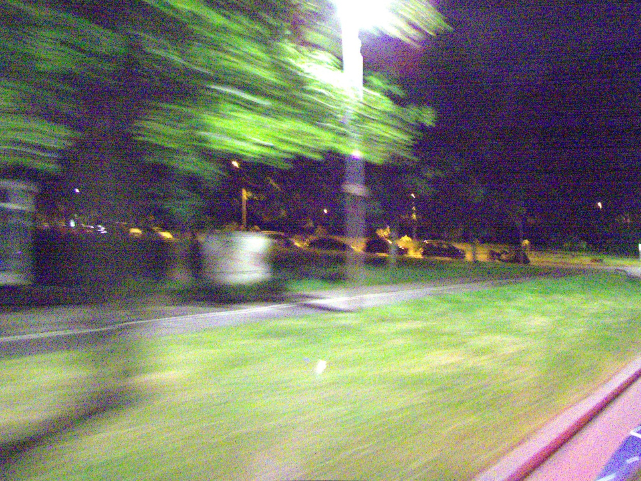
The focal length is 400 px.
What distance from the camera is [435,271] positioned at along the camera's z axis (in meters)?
17.6

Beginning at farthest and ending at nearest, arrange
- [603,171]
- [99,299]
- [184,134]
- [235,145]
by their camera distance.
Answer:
[603,171] → [99,299] → [235,145] → [184,134]

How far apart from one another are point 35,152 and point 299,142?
64.5ft

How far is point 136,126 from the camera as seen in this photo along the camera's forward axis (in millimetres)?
3286

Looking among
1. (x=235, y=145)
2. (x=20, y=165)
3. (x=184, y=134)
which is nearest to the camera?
(x=184, y=134)

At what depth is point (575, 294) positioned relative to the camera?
10.6 m

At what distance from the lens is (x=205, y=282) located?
11427 millimetres

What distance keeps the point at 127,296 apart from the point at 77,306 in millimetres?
1345

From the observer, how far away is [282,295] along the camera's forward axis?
35.1 feet

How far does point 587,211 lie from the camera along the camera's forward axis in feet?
133

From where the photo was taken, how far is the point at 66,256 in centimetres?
1878

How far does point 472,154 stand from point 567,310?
1514 centimetres

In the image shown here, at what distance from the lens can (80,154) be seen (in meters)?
2.92

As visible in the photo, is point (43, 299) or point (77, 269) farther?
point (77, 269)

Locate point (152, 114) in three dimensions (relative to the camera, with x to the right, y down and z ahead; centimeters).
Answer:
(-142, -102, 336)

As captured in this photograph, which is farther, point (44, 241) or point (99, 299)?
point (44, 241)

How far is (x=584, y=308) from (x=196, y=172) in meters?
9.17

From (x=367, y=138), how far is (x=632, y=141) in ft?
177

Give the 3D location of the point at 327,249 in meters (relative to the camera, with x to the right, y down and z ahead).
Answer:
(0.62, 0.66, 32.69)

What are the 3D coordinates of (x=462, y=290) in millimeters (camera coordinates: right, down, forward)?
(4316, 1456, 12064)

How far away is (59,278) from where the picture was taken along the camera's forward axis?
15.1 meters

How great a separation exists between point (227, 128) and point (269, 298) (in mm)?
6963

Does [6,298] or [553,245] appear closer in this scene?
[6,298]
